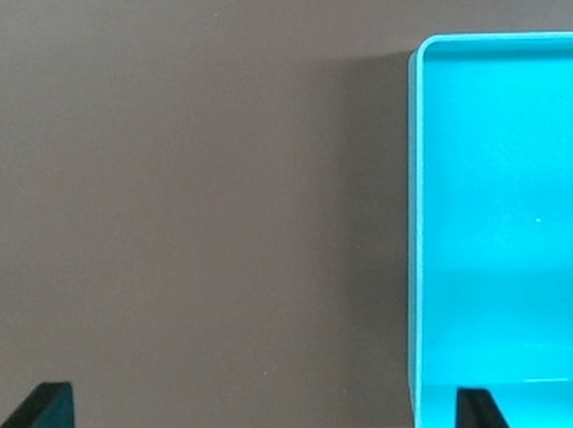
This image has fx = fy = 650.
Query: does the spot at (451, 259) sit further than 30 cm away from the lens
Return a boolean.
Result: True
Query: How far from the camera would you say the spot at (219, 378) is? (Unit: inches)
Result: Around 23.3 in.
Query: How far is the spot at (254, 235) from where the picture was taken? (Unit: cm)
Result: Around 55.9 cm.
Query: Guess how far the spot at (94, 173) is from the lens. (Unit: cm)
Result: Around 55.2 cm.
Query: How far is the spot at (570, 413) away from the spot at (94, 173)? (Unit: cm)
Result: Around 44.0 cm.
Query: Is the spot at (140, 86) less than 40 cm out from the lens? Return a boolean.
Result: False
